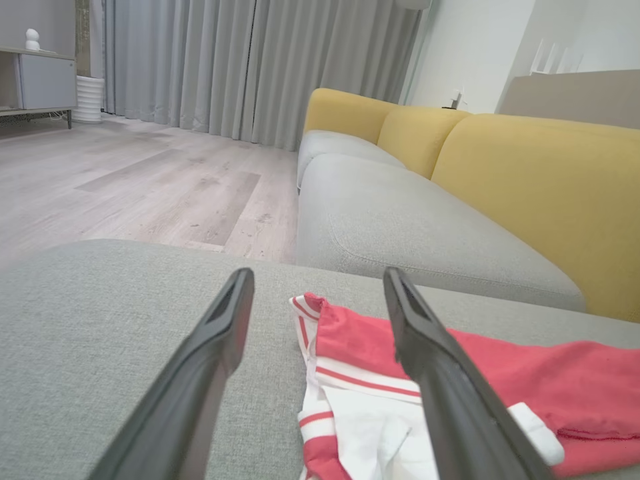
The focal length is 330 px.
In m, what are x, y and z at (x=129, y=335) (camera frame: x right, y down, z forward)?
(-0.141, 0.070, 0.234)

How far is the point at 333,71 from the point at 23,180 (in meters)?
2.765

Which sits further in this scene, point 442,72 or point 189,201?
point 442,72

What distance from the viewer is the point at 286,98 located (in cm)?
333.0

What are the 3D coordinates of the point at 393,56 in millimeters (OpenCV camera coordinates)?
(725, -1811, 3264)

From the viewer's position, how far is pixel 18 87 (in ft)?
5.906

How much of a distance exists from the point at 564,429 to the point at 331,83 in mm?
3527

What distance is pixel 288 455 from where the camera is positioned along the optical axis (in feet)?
0.565

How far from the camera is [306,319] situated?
9.96 inches

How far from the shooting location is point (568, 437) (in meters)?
0.210

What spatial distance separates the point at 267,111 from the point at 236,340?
3.574 meters

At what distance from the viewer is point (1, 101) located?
1815mm

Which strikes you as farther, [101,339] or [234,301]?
[101,339]

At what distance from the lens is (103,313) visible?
9.88 inches

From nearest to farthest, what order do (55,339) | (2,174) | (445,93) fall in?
(55,339) < (2,174) < (445,93)

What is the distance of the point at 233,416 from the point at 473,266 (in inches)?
21.20

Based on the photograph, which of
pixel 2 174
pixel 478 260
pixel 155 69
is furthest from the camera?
pixel 155 69

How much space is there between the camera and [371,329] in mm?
243

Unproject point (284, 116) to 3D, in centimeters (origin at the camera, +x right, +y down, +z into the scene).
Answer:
(-36.6, -126.7, 339.1)

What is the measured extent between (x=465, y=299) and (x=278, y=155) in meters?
2.856

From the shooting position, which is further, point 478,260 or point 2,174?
point 2,174

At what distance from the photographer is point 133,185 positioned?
1567mm
